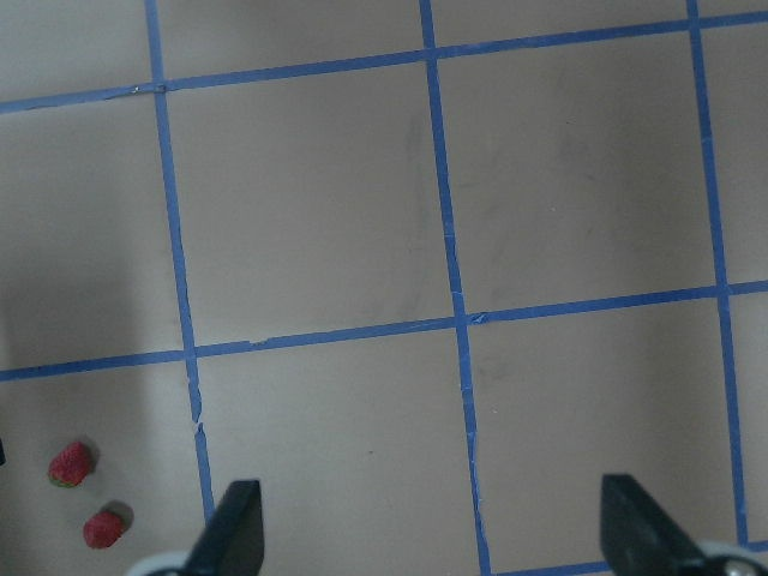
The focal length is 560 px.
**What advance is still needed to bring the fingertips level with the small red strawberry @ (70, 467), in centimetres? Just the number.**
30.0

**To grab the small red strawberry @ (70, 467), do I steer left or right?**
left

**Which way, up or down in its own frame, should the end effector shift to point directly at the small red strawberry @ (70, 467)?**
down

